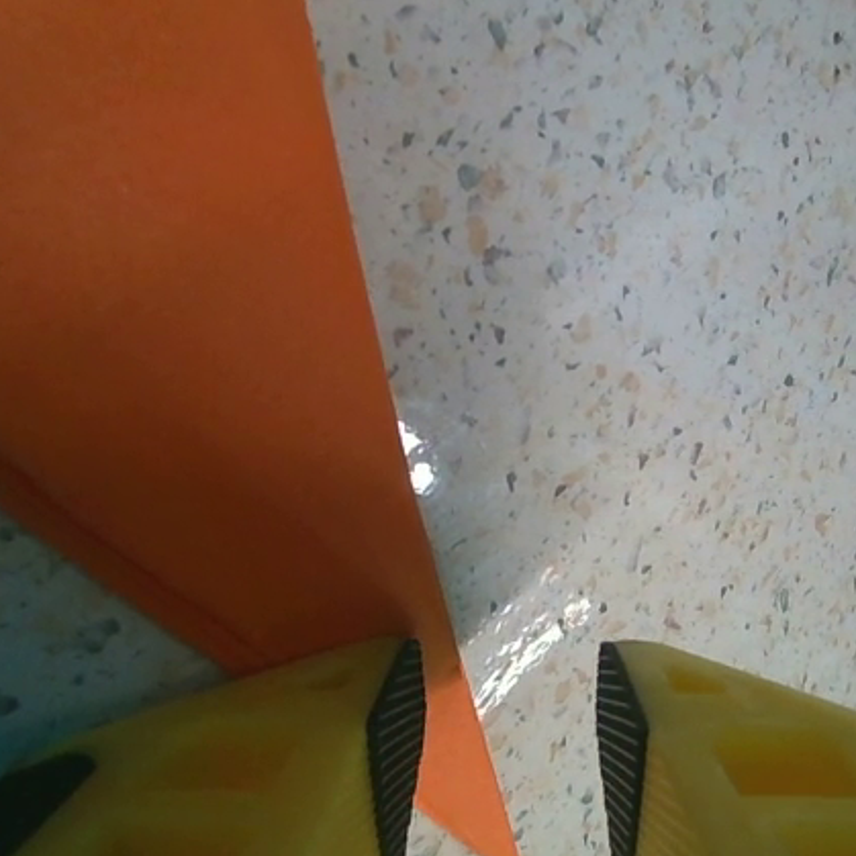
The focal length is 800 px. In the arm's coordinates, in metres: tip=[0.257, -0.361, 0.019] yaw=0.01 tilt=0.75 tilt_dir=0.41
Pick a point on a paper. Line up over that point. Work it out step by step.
Paper: at (109, 262)
Spot straight below the gripper: (458, 643)
Gap right in the picture ≈ -0.037 m
Gap up in the picture ≈ 0.049 m
Picture right, in the arm's axes = (cos(yaw), sin(yaw)) = (cos(0.01), sin(0.01)) = (1.000, 0.010)
Picture up, in the arm's axes = (-sin(yaw), cos(yaw)) = (-0.010, 1.000)
Move = gap right · picture right + gap up · picture up = -0.037 · (1.000, 0.010) + 0.049 · (-0.010, 1.000) = (-0.037, 0.049) m
Goal = tip + move = (0.257, -0.361) + (-0.037, 0.049) = (0.220, -0.312) m
Distance to move = √((-0.037)² + 0.049²) = 0.061 m
Lined up before the move (within 0.02 m)? 0.061 ≥ 0.02, so no
